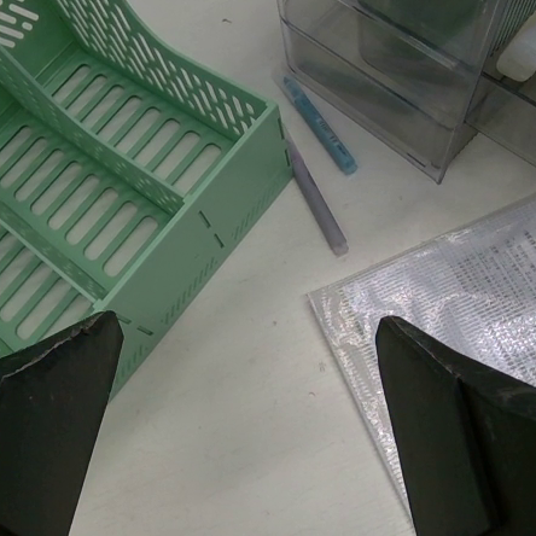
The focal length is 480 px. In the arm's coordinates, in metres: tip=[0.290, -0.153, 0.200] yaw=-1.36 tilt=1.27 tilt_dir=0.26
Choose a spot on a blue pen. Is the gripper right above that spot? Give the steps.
Blue pen: pixel (291, 89)
Going straight down, the gripper lands at: (295, 400)
Gap right in the image ≈ 0.004 m
Gap up in the image ≈ 0.251 m
Image right, in the arm's axes = (cos(yaw), sin(yaw)) = (cos(-1.36), sin(-1.36)) = (0.209, -0.978)
Image up, in the arm's axes = (-sin(yaw), cos(yaw)) = (0.978, 0.209)
Move = gap right × image right + gap up × image up = 0.004 × (0.209, -0.978) + 0.251 × (0.978, 0.209) = (0.246, 0.049) m
Goal = tip + move = (0.290, -0.153) + (0.246, 0.049) = (0.536, -0.104) m
Length of the move = √(0.246² + 0.049²) = 0.251 m
Lined up (within 0.02 m)? 0.251 ≥ 0.02, so no
